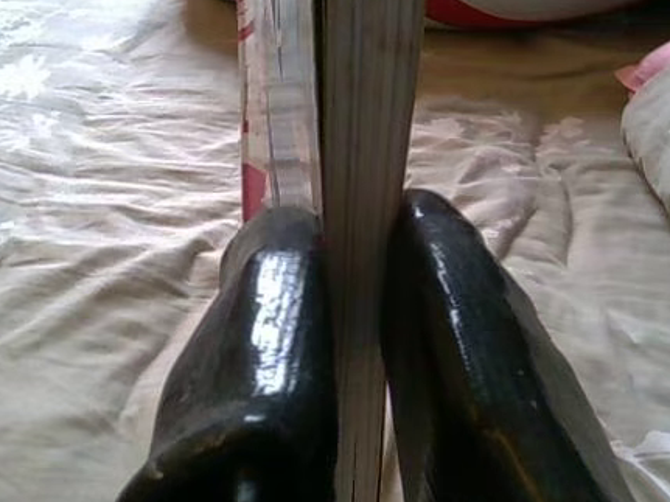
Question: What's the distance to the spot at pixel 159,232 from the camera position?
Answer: 48.7 cm

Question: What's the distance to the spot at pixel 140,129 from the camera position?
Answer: 59.9 cm

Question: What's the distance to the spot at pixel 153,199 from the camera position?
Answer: 51.9 cm

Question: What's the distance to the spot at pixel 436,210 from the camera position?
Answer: 8.8 cm

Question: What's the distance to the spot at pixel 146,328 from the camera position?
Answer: 42.0 cm

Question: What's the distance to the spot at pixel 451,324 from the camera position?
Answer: 6.8 cm

